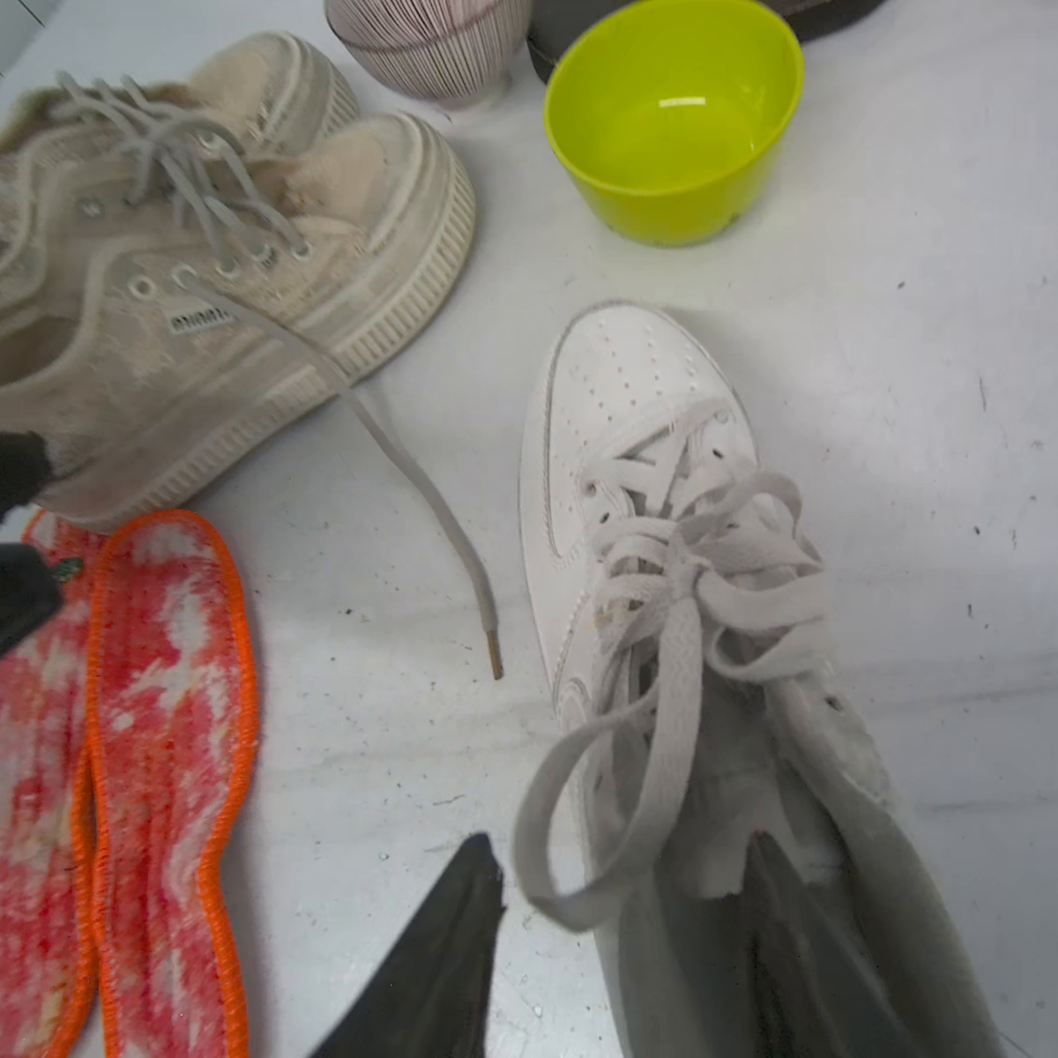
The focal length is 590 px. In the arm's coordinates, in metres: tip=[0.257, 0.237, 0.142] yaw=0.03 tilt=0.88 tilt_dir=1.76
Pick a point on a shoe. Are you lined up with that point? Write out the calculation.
Shoe: pixel (267, 85)
Where the gripper would land if it went straight down: (687, 830)
Error right in the image ≈ -0.215 m
Error up in the image ≈ 0.346 m
Image right, in the arm's axes = (cos(yaw), sin(yaw)) = (cos(0.03), sin(0.03)) = (1.000, 0.030)
Image up, in the arm's axes = (-sin(yaw), cos(yaw)) = (-0.030, 1.000)
Move = error right * image right + error up * image up = -0.215 * (1.000, 0.030) + 0.346 * (-0.030, 1.000) = (-0.225, 0.340) m
New position = tip + move = (0.257, 0.237) + (-0.225, 0.340) = (0.032, 0.577) m
Distance to move = sqrt((-0.225)^2 + 0.340^2) = 0.408 m
Lined up (within 0.02 m)? 0.408 >= 0.02, so no
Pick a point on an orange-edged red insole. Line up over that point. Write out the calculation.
Orange-edged red insole: pixel (174, 689)
Where the gripper would land if it went straight down: (687, 830)
Error right in the image ≈ -0.218 m
Error up in the image ≈ 0.048 m
Image right, in the arm's axes = (cos(yaw), sin(yaw)) = (cos(0.03), sin(0.03)) = (1.000, 0.030)
Image up, in the arm's axes = (-sin(yaw), cos(yaw)) = (-0.030, 1.000)
Move = error right * image right + error up * image up = -0.218 * (1.000, 0.030) + 0.048 * (-0.030, 1.000) = (-0.219, 0.041) m
New position = tip + move = (0.257, 0.237) + (-0.219, 0.041) = (0.038, 0.278) m
Distance to move = sqrt((-0.219)^2 + 0.041^2) = 0.223 m
Already lined up (within 0.02 m)? 0.223 >= 0.02, so no
